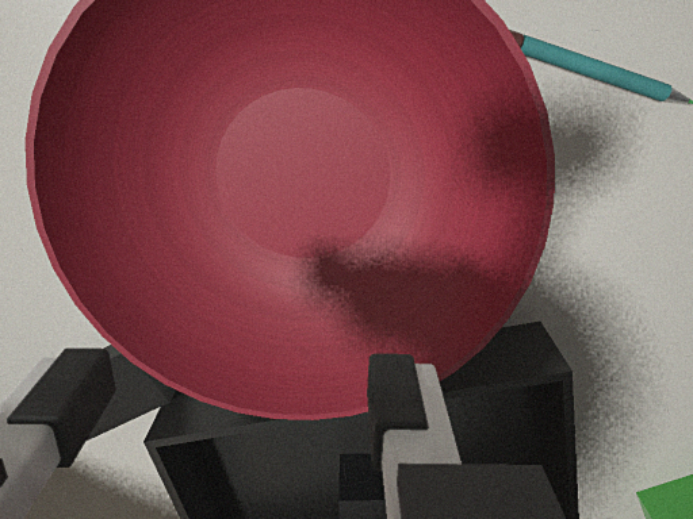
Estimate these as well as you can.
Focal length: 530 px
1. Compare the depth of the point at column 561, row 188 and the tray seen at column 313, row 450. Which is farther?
The tray seen at column 313, row 450.
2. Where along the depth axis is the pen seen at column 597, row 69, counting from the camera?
22.1 centimetres.
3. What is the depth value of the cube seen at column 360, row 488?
29.1 centimetres.
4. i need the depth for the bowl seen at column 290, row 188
24.7 centimetres.
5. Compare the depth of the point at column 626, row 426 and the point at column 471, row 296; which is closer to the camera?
The point at column 471, row 296.
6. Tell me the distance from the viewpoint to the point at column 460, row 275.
23.7 centimetres.
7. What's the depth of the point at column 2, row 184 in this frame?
25.1 centimetres.
